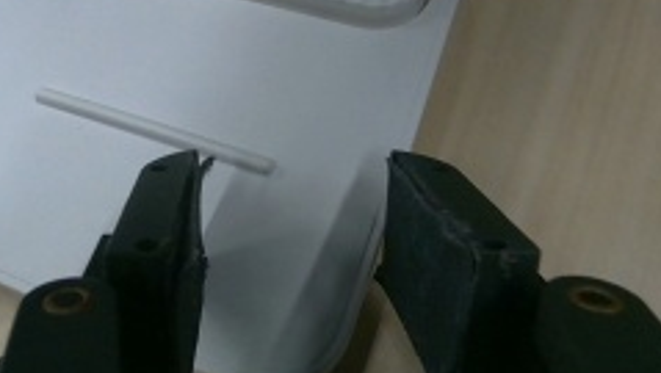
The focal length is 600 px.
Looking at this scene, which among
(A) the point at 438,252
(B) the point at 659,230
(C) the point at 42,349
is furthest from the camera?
(B) the point at 659,230

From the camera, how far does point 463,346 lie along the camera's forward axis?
0.077 m

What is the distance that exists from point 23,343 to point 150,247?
0.063ft

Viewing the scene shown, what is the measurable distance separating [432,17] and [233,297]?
0.273 feet

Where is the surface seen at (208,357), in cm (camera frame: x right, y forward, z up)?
(-2.0, 9.7, -2.8)

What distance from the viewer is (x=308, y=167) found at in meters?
0.113

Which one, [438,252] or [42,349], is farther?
[438,252]

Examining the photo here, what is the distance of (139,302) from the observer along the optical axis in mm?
71

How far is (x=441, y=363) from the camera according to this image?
0.082m

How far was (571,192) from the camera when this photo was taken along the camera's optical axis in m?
0.131

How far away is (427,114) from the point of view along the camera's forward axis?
0.438ft

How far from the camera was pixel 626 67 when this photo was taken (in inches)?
5.68

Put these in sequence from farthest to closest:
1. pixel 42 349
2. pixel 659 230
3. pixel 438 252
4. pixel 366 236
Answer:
pixel 659 230
pixel 366 236
pixel 438 252
pixel 42 349

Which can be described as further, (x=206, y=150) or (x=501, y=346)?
(x=206, y=150)

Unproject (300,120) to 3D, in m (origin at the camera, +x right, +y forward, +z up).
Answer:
(-0.006, 0.119, 0.013)

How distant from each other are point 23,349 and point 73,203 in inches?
2.22

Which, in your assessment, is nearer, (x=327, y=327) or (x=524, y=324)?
(x=524, y=324)

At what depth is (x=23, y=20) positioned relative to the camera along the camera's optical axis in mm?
136

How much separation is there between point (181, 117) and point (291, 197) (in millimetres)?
30

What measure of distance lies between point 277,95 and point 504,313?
0.066m

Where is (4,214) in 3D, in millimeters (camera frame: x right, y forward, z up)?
(-63, 108, -5)

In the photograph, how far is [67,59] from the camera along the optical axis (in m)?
0.129
